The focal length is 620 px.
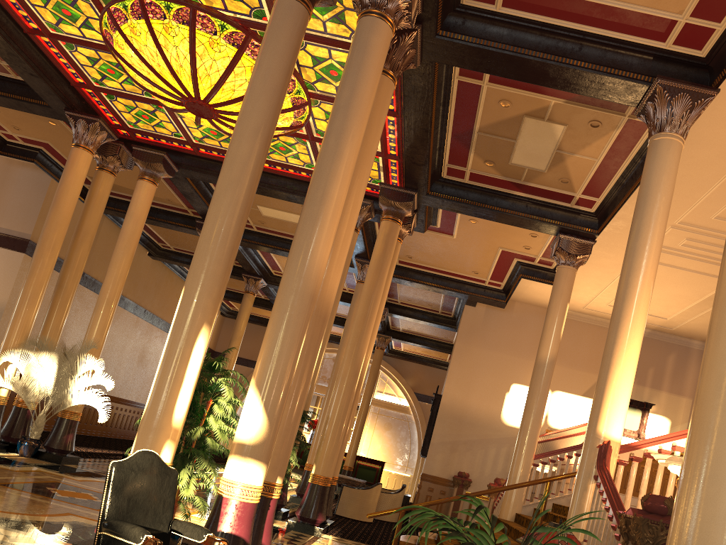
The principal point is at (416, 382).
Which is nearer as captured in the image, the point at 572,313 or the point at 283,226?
the point at 283,226

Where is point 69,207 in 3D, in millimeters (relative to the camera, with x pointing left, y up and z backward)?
(5938, 3014, -10634)

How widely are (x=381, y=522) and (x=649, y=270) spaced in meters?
9.80

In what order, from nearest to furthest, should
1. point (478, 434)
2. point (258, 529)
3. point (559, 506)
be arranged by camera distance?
point (258, 529)
point (559, 506)
point (478, 434)

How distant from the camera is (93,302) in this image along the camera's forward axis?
1739cm

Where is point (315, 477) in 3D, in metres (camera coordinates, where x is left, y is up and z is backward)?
(1.52, -1.53, -9.90)

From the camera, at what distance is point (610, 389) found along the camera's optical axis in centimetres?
612

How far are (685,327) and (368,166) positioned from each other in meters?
11.3

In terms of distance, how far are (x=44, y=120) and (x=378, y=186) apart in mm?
6836

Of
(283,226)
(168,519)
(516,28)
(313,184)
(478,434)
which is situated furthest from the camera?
(478,434)

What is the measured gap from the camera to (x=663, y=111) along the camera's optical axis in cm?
650

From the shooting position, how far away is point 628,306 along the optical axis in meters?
6.23

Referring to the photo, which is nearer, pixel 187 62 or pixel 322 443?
pixel 187 62

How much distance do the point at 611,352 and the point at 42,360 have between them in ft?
30.5

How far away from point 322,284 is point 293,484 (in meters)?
14.5

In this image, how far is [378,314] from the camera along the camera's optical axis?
11156 mm

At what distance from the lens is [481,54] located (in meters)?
6.74

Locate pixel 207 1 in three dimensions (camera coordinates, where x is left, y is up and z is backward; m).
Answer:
(2.53, 4.59, -7.43)

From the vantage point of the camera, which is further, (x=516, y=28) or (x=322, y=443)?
(x=322, y=443)

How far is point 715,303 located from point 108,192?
1217cm

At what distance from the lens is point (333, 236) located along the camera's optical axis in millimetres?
5612

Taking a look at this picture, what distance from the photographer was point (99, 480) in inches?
389

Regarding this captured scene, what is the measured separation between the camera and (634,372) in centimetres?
620
